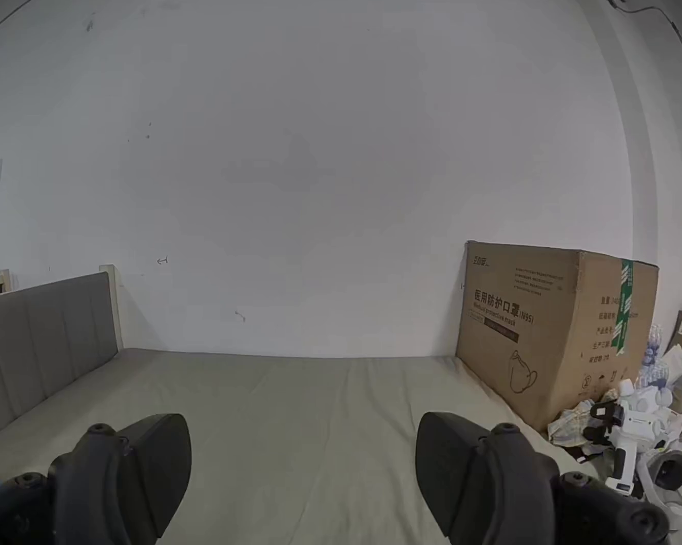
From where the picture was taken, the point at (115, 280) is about 1.004 metres away.
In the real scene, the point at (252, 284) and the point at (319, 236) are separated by 0.315 metres, point to point.
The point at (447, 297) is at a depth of 1.170 metres.
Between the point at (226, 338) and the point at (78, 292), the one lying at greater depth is the point at (226, 338).
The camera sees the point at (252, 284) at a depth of 1.077 metres.
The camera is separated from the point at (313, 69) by 0.995 metres.
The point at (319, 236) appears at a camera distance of 1.083 metres.
